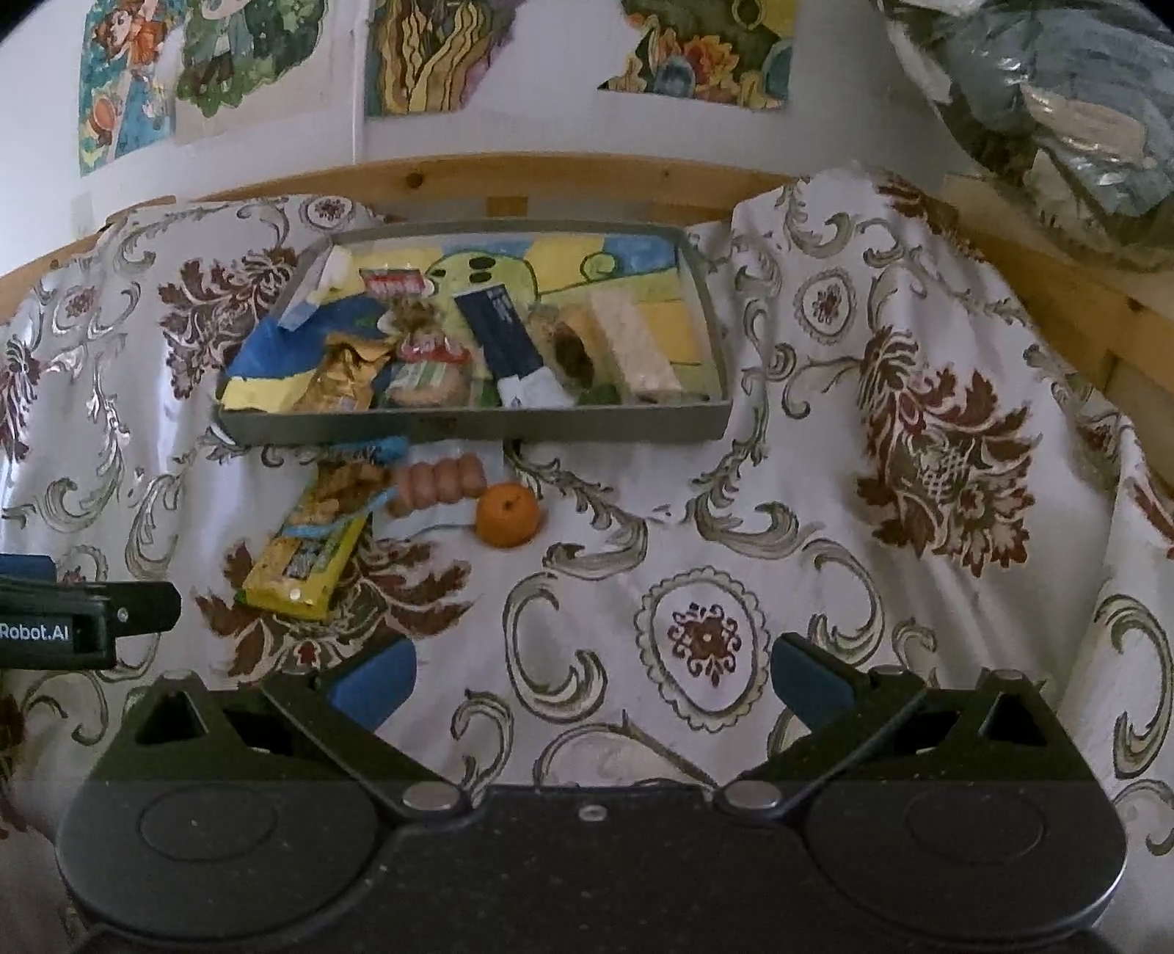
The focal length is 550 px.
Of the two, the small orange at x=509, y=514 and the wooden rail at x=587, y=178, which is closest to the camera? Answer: the small orange
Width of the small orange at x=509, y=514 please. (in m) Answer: ~0.039m
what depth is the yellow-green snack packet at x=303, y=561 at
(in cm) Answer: ~26.8cm
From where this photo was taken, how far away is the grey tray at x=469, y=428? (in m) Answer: ~0.339m
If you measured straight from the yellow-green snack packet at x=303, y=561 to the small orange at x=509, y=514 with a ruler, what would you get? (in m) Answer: ~0.119m
